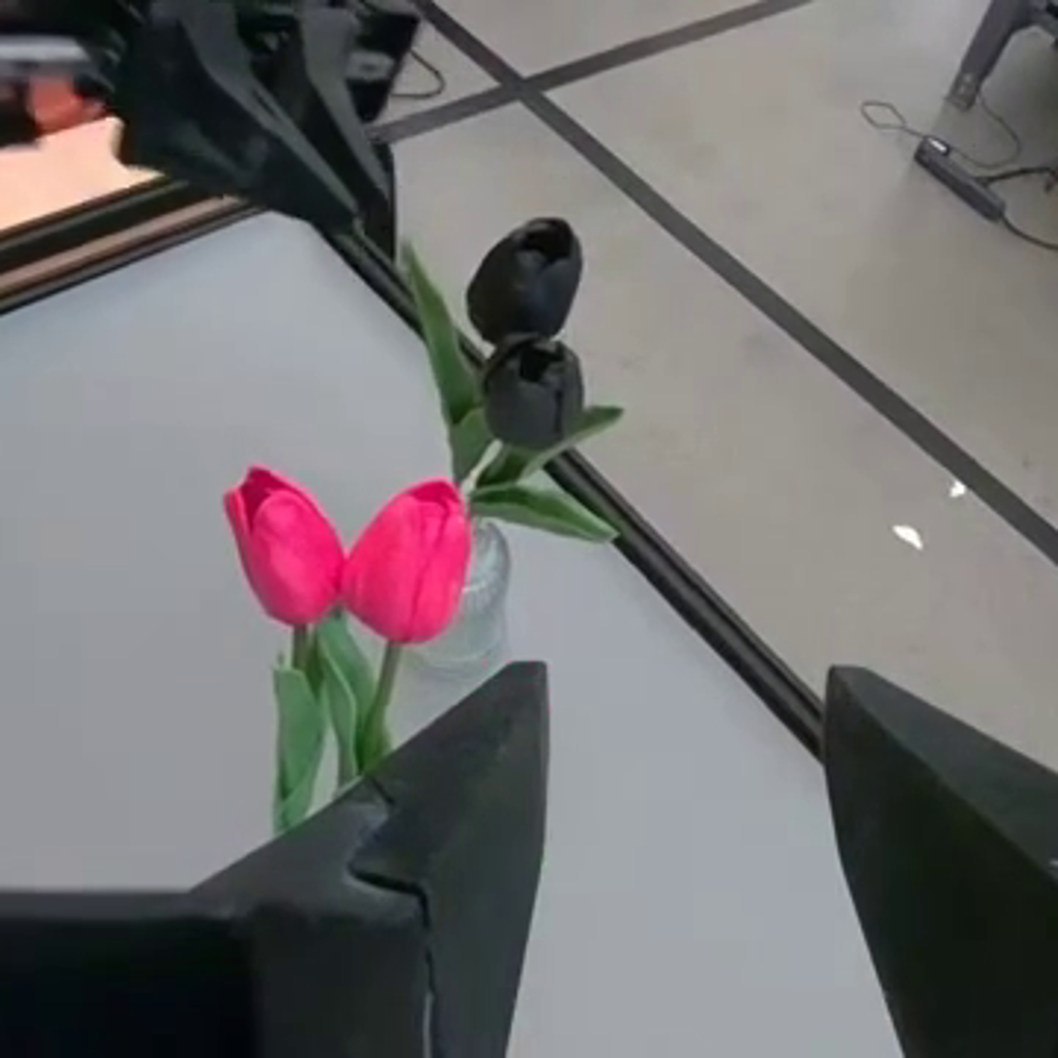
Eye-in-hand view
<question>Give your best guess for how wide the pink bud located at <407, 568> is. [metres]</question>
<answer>0.033 metres</answer>
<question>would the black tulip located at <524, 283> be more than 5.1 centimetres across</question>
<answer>No</answer>
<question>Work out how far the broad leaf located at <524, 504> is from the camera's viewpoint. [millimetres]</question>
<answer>376 millimetres</answer>
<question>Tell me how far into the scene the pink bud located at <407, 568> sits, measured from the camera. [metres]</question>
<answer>0.260 metres</answer>
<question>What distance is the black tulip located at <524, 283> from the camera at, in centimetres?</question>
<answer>29.5 centimetres</answer>
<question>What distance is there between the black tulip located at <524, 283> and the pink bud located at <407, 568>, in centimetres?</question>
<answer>9.9 centimetres</answer>
